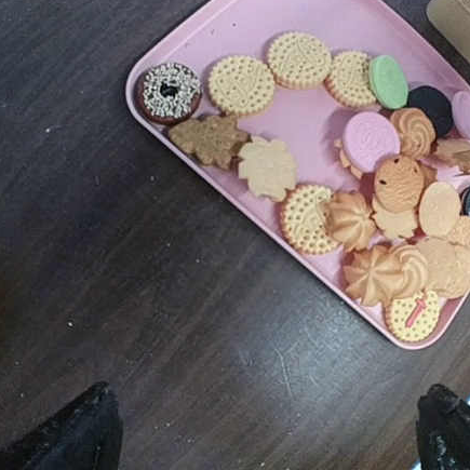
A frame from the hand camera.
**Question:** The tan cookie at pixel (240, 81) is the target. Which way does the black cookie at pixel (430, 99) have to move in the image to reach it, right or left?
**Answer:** left

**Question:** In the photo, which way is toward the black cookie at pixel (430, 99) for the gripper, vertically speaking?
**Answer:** up

